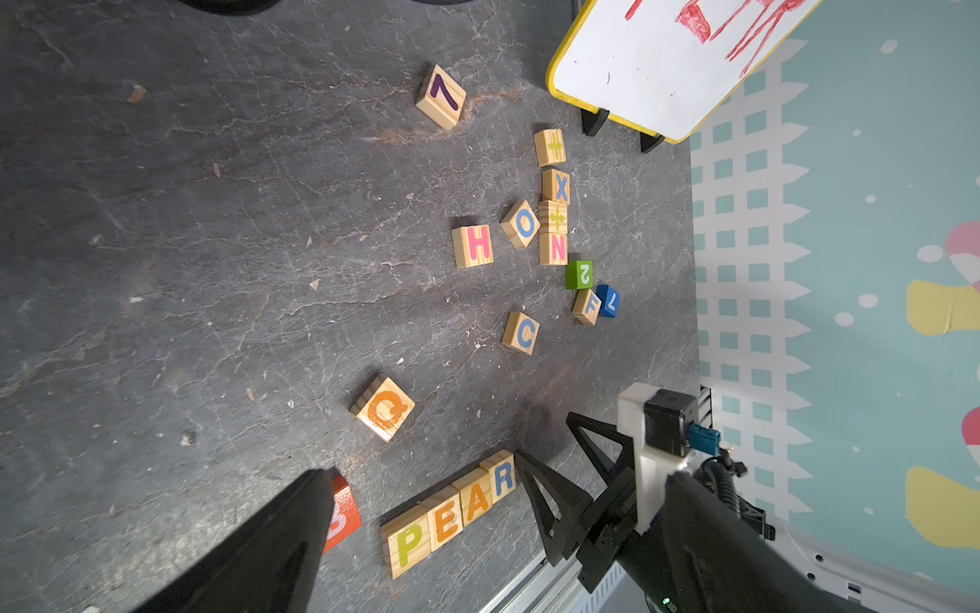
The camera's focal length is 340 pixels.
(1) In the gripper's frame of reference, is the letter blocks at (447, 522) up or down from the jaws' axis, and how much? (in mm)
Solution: Down: 171 mm
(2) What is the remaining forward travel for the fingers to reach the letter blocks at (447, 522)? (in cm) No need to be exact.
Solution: 10 cm
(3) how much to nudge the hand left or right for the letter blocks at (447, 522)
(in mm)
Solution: Left: 35 mm
